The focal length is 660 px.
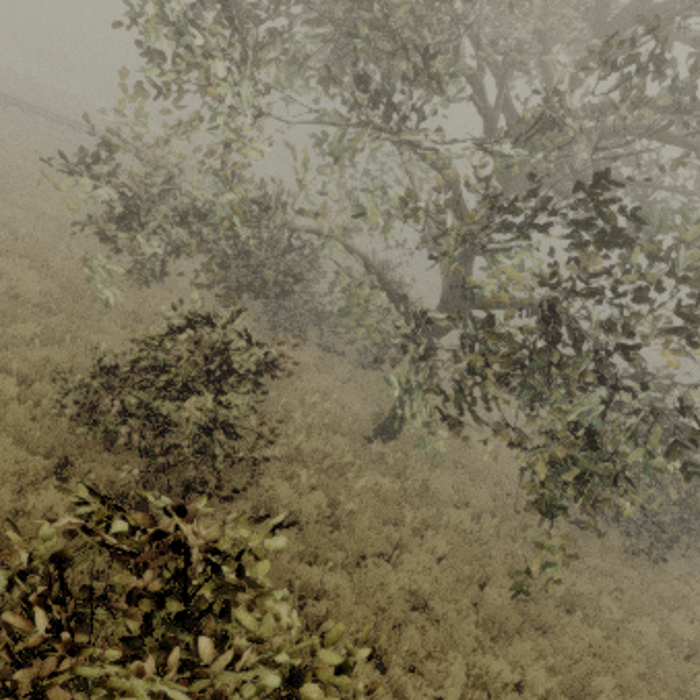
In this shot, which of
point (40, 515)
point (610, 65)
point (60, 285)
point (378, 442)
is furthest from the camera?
point (60, 285)

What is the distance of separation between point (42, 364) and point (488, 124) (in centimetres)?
827

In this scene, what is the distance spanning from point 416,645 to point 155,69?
822 centimetres

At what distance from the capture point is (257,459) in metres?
8.62

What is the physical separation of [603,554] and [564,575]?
2895 millimetres

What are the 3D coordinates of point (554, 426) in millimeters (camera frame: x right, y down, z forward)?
(2155, 835, 6864)

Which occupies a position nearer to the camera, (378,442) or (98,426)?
(98,426)

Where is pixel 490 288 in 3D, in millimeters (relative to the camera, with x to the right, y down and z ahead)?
(1709, -703, 8101)

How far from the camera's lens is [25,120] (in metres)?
28.9

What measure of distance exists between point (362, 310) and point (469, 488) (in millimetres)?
5128

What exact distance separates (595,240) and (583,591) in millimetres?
7017

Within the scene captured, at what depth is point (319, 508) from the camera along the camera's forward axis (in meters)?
10.1

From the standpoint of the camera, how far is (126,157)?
106ft

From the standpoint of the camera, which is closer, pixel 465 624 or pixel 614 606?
pixel 465 624

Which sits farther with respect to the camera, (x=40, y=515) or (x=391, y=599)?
(x=391, y=599)

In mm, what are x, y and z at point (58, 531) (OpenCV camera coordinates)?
(-3173, 2015, 7085)

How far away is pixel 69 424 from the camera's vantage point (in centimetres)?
875

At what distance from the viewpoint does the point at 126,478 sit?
7992 millimetres

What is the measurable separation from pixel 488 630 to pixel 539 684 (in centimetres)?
106

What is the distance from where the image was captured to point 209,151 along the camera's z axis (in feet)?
28.6

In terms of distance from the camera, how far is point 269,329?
1729cm

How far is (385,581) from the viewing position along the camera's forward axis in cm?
874

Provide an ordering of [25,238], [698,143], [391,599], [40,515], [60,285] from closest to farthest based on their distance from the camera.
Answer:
[40,515], [391,599], [698,143], [60,285], [25,238]
